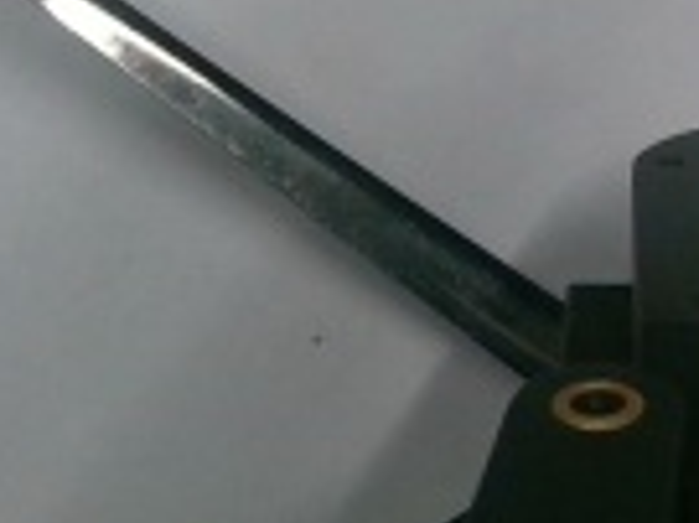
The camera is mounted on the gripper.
Input: distance from the spot at 126,64 to the spot at 644,478 (inches)?
Output: 3.0 inches.
Input: Can you tell how far the spot at 670,271 is from the camera (inches)?
Output: 3.1 inches.
Input: Is it the case that the spot at 644,478 lies farther from the camera than the spot at 199,100?
Output: No.
